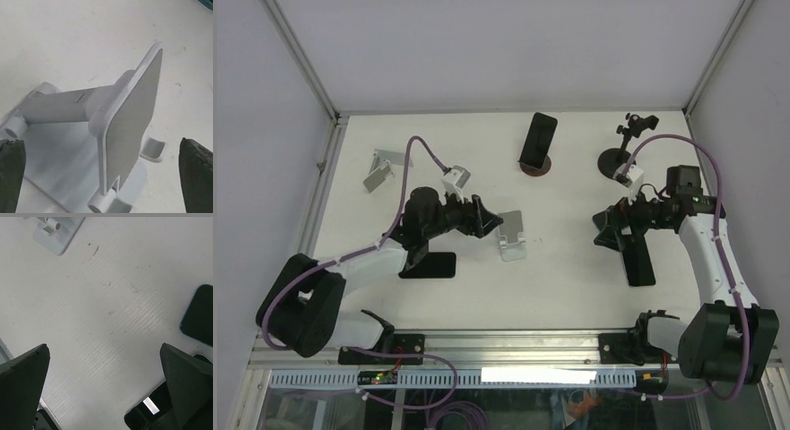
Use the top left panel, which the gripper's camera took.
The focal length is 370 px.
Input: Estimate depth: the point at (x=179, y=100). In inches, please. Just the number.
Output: 13.1
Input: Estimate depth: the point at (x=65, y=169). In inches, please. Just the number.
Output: 10.2
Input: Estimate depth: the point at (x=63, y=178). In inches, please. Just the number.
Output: 10.1
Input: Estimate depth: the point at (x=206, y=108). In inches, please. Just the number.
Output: 13.7
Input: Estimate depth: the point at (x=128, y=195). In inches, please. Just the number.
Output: 10.8
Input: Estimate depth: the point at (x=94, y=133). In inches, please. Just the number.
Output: 6.2
